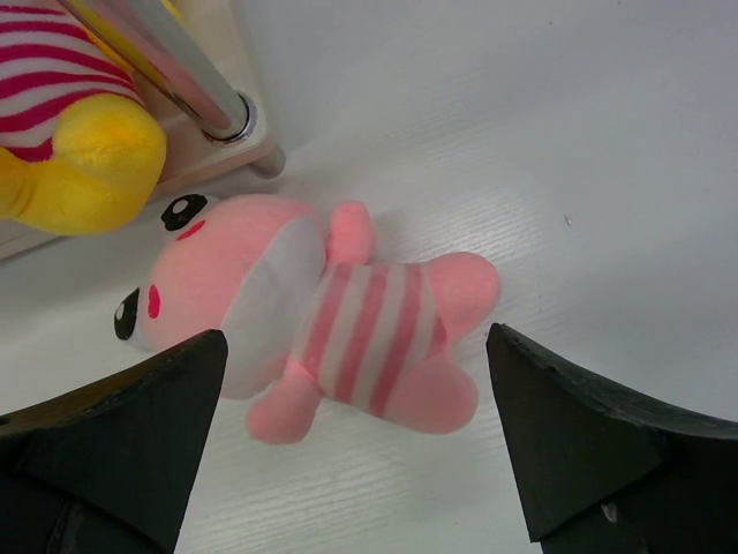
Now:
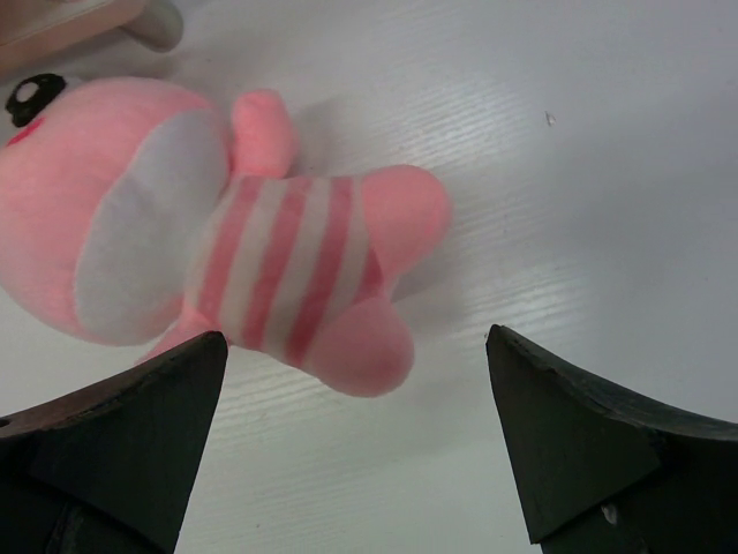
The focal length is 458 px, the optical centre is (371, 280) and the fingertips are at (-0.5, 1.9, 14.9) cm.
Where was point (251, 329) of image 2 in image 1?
[344, 380]
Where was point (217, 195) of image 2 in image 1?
[319, 276]
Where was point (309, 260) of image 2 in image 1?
[391, 322]
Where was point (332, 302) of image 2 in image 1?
[409, 357]
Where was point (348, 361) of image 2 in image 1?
[422, 404]
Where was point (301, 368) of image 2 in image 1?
[381, 416]
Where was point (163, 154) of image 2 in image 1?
[287, 244]
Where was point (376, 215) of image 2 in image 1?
[441, 288]
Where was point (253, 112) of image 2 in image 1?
[346, 216]
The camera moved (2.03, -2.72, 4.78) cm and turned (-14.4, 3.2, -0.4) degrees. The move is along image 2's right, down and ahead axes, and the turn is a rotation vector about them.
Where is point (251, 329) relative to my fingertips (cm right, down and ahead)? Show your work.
In image 1: (344, 380)
Lens distortion: small
Corrected for the turn = (344, 380) rotated by (14.4, -3.2, 0.4) degrees = (319, 263)
Disparity in x = 319 - 251 = 68 px
Pixels from centre = 319 - 371 = -52 px
Depth = (focal length · move right - pixels from centre · move ahead) / disparity = (458 · 2.03 - (-52) · 4.78) / 68 = (929.74 - (-248.56)) / 68 = 1178.3 / 68 = 17.3 cm
Right of the camera = (x - centre x) · depth / focal length = (251 - 371) · 17.3 / 458 = -4.5 cm
Down from the camera = (y - centre y) · depth / focal length = (329 - 280) · 17.3 / 458 = 1.9 cm
Offset = (right, down, depth) - fingertips = (-4.5, 1.9, 17.3) - (-0.5, 1.9, 14.9) = (-4.0, 0.0, 2.4) cm
Is that point where the fingertips would close? no
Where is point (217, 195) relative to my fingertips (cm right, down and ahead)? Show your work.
In image 1: (319, 276)
Lens distortion: small
Corrected for the turn = (319, 276) rotated by (14.4, -3.2, 0.4) degrees = (291, 157)
Disparity in x = 291 - 217 = 74 px
Pixels from centre = 291 - 371 = -80 px
Depth = (focal length · move right - pixels from centre · move ahead) / disparity = (458 · 2.03 - (-80) · 4.78) / 74 = (929.74 - (-382.4)) / 74 = 1312.14 / 74 = 17.7 cm
Right of the camera = (x - centre x) · depth / focal length = (217 - 371) · 17.7 / 458 = -6.0 cm
Down from the camera = (y - centre y) · depth / focal length = (195 - 280) · 17.7 / 458 = -3.3 cm
Offset = (right, down, depth) - fingertips = (-6.0, -3.3, 17.7) - (-0.5, 1.9, 14.9) = (-5.5, -5.2, 2.8) cm
Is that point where the fingertips would close? no
